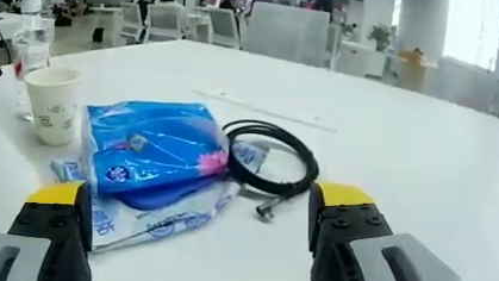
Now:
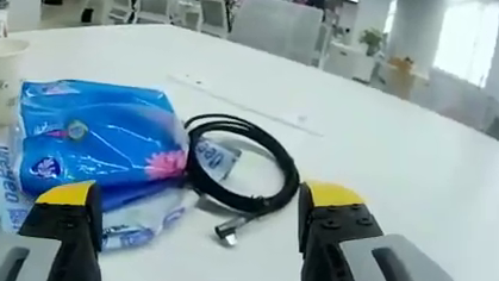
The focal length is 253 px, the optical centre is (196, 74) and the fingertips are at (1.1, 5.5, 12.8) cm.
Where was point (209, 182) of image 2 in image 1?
[247, 174]
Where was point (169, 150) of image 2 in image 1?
[213, 151]
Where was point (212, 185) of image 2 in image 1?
[249, 176]
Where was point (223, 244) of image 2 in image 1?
[263, 220]
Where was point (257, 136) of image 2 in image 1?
[281, 136]
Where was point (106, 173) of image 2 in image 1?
[166, 174]
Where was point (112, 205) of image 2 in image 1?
[173, 199]
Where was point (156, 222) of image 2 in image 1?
[209, 208]
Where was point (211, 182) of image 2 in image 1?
[248, 174]
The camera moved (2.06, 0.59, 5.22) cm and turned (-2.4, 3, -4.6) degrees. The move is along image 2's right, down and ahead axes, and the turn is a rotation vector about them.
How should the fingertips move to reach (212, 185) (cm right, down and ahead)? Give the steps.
In image 1: (249, 176)
Lens distortion: too large to triangulate
Depth by eye ≈ 18.9 cm
Right of the camera ≈ 1.3 cm
Down from the camera ≈ 8.9 cm
Offset = (right, down, depth) − fingertips = (1.3, 8.9, 18.9) − (1.1, 5.5, 12.8) = (0.2, 3.4, 6.1) cm
Between the fingers? no
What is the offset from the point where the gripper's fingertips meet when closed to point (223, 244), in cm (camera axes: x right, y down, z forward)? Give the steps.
In image 1: (263, 220)
Lens distortion: significant, but it mostly cancels in the depth
Corrected for the turn = (263, 220) rotated by (2.4, -3, 4.6) degrees = (237, 209)
Disparity in y = 209 − 244 = -35 px
Pixels from centre = 209 − 74 = 135 px
Depth = (focal length × move down − pixels from centre × move ahead) / disparity = (253 × 0.59 − 135 × 5.22) / (-35) = (149.27 − 704.7) / (-35) = -555.43 / (-35) = 15.9 cm
Right of the camera ≈ 2.1 cm
Down from the camera ≈ 12.9 cm
Offset = (right, down, depth) − fingertips = (2.1, 12.9, 15.9) − (1.1, 5.5, 12.8) = (1.0, 7.4, 3.1) cm
Between the fingers? no
